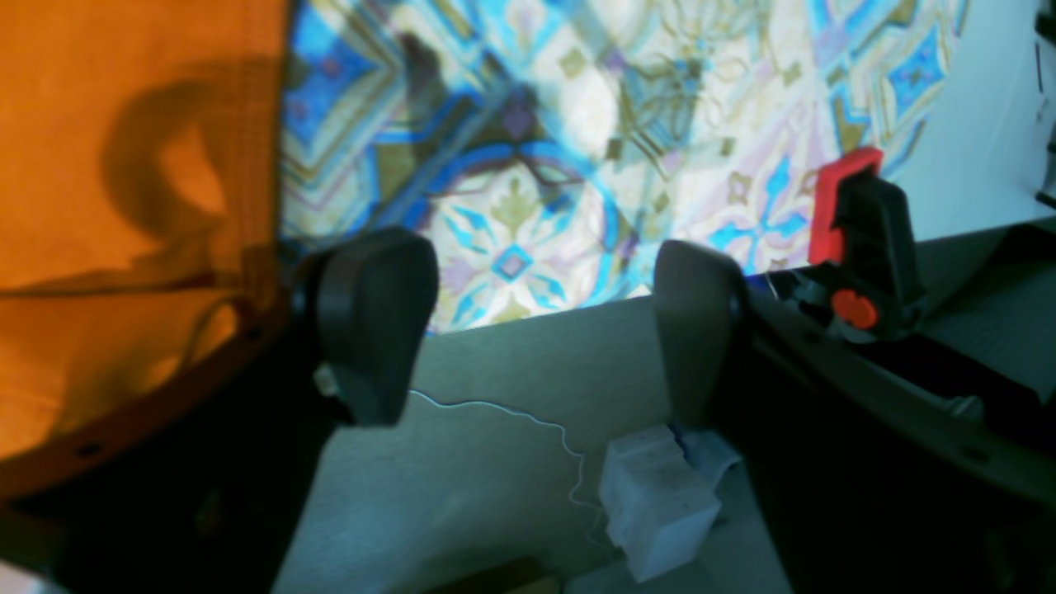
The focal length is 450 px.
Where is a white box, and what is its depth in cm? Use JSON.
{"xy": [656, 496], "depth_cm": 157.7}
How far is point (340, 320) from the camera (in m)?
0.078
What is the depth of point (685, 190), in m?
0.179
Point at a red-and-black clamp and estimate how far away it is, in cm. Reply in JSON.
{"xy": [859, 238], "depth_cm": 21.0}
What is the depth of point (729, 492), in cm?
181.8
